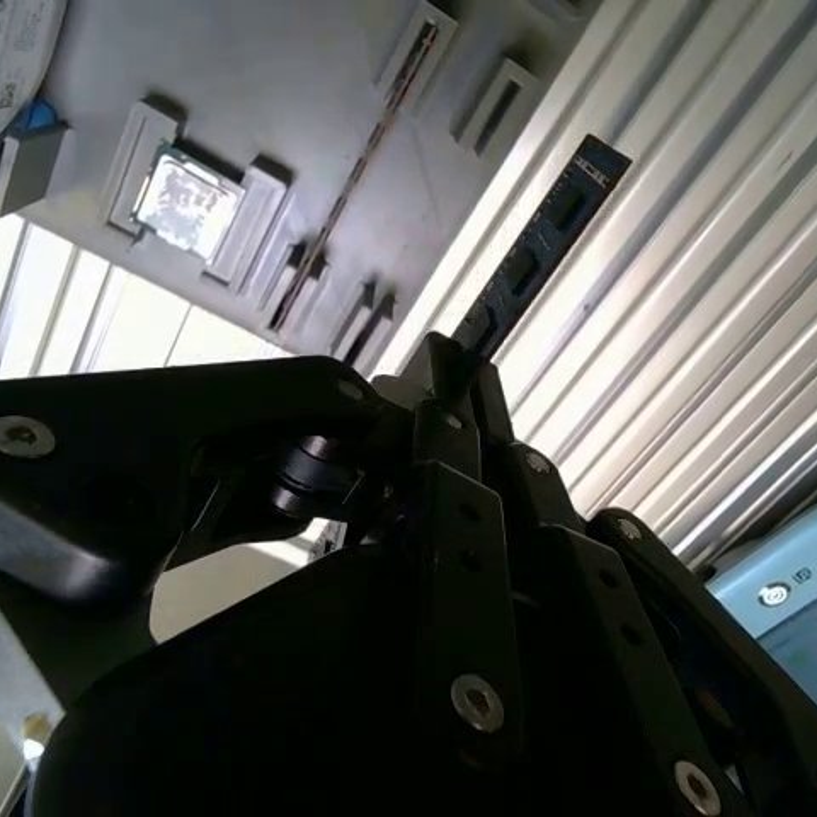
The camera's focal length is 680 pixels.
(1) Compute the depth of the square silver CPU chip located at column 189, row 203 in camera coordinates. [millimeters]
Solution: 274 mm, roughly.
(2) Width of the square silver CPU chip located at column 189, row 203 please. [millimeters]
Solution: Roughly 37 mm.
